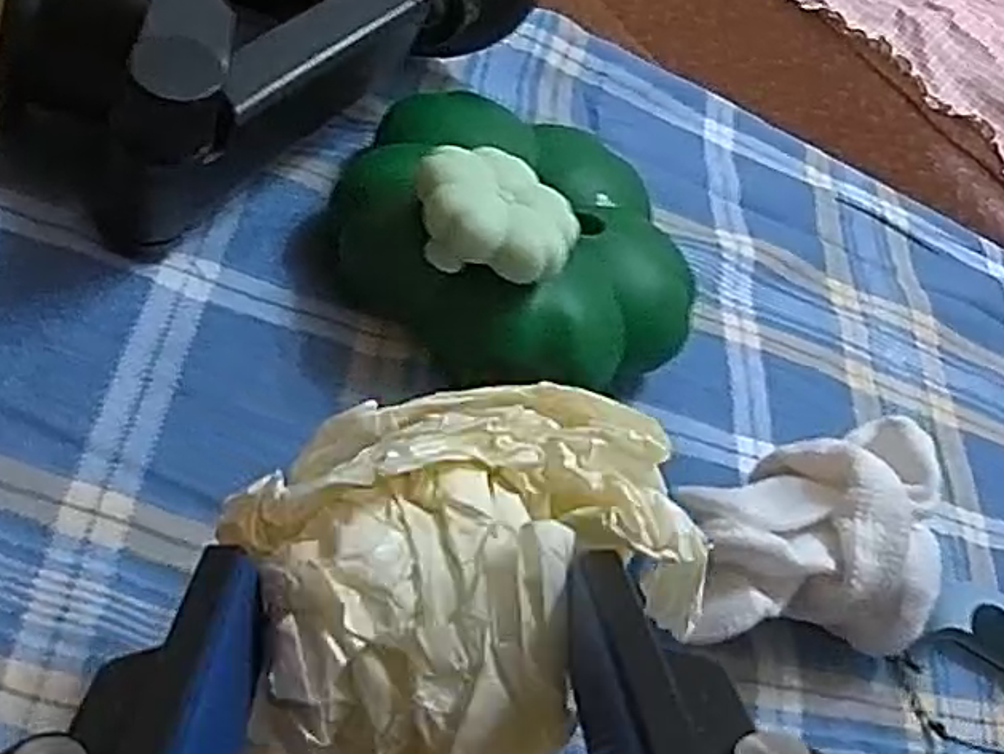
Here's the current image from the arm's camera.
To bring the black hinged stand at pixel 299,74 to the middle of the view, should the image content be dragged left or right? Answer: right
If the hand sits mid-frame, which side of it, right or left, has more room to spare because of the black hinged stand at pixel 299,74? Answer: right
